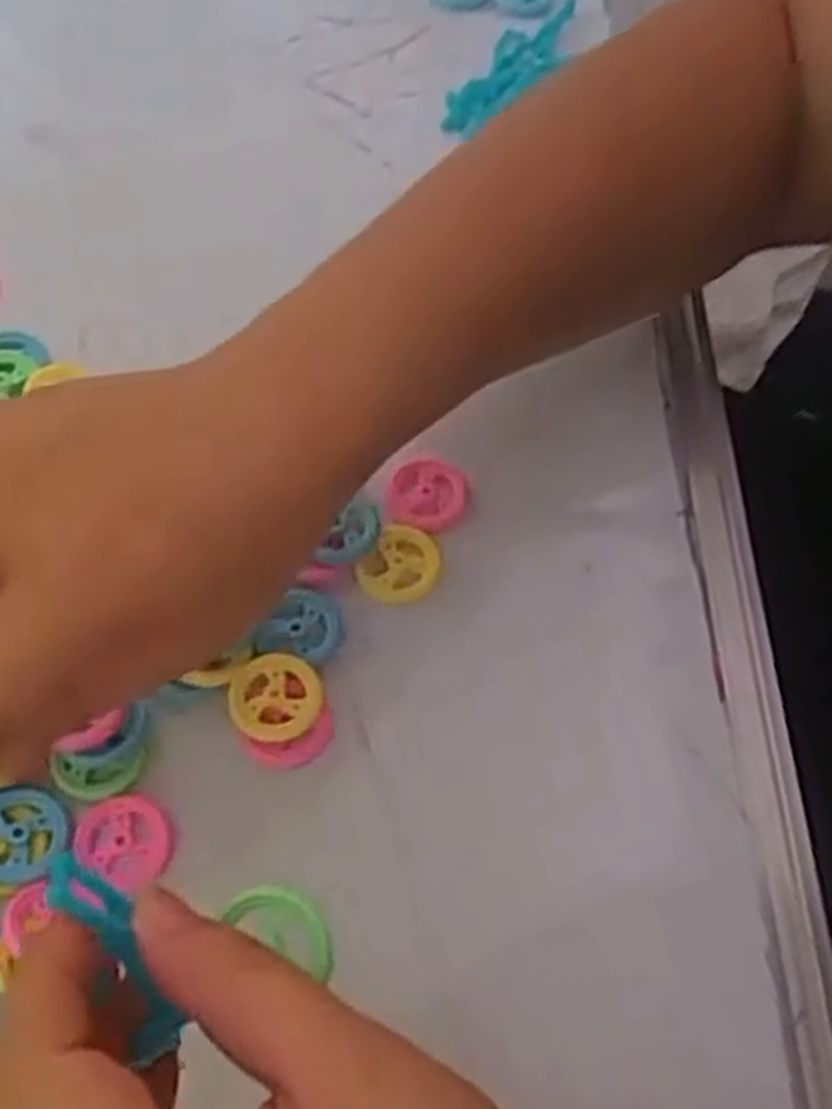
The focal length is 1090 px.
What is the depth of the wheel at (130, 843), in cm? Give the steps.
Endpoints: (72, 843), (175, 843)
Real span: about 3.1 cm
Span in pixels = 175 - 72 = 103 px
Depth = focal length * real span / span in pixels = 1090 * 3.1 / 103 = 32.8 cm
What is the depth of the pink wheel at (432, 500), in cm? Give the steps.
Endpoints: (384, 494), (470, 494)
Real span: about 3.1 cm
Span in pixels = 470 - 384 = 86 px
Depth = focal length * real span / span in pixels = 1090 * 3.1 / 86 = 39.3 cm
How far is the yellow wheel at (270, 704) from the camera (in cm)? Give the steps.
Endpoints: (226, 698), (325, 698)
Real span: about 3.2 cm
Span in pixels = 325 - 226 = 99 px
Depth = focal length * real span / span in pixels = 1090 * 3.2 / 99 = 35.2 cm
